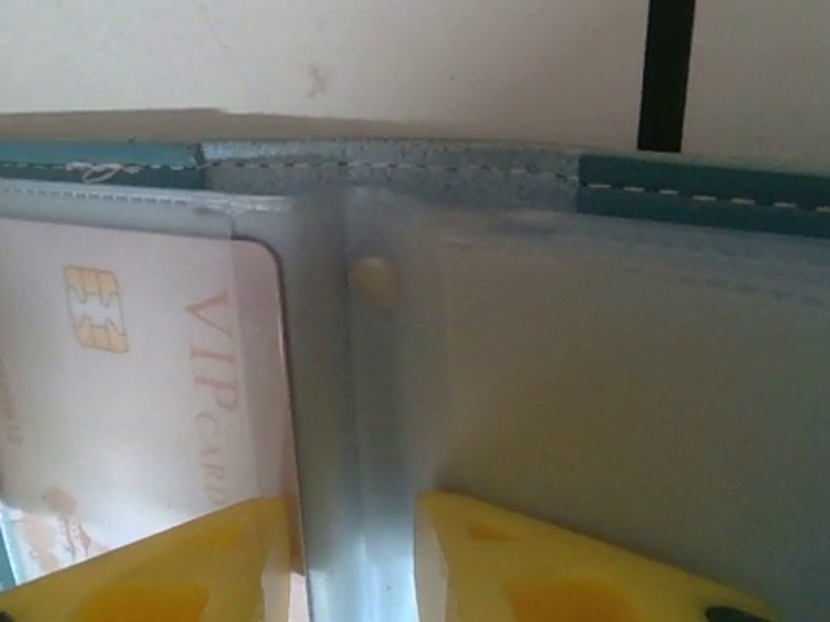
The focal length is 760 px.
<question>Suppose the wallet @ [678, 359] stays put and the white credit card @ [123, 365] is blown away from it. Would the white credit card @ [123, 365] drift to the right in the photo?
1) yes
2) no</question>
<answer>2</answer>
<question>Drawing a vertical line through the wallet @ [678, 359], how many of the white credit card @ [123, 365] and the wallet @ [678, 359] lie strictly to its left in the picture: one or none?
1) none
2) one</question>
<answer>2</answer>
